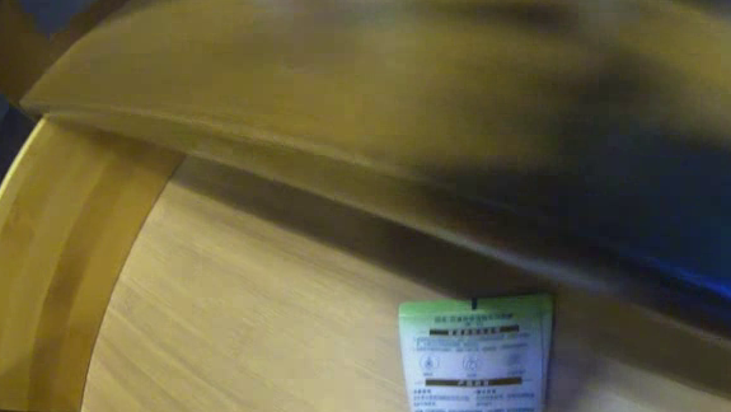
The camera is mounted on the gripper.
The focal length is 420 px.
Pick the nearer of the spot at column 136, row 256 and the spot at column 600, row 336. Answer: the spot at column 600, row 336
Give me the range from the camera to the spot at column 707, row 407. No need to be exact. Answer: about 97 millimeters
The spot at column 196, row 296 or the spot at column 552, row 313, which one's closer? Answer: the spot at column 552, row 313
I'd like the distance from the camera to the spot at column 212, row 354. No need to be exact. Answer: about 179 millimeters
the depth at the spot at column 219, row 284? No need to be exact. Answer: about 195 millimeters
